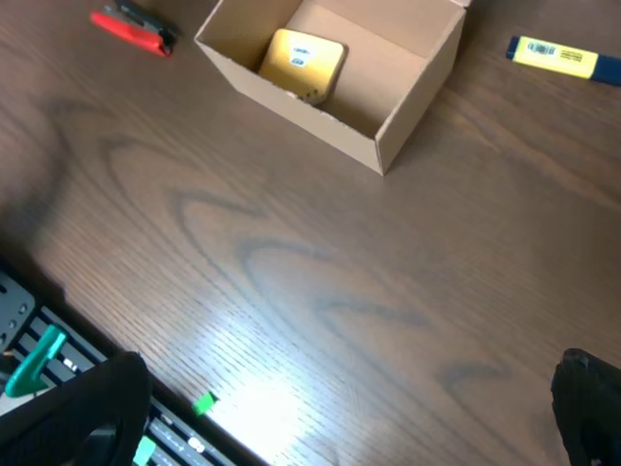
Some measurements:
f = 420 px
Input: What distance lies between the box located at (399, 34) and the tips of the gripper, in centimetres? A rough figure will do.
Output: 41 centimetres
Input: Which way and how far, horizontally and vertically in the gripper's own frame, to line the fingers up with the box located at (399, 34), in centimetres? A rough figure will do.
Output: Right: 5 centimetres, then up: 8 centimetres
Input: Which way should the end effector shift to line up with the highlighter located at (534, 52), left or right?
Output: Right
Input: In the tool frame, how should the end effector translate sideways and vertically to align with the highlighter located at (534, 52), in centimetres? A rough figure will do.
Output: Right: 18 centimetres, then up: 6 centimetres
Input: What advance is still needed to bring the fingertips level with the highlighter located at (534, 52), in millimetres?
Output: 376 millimetres
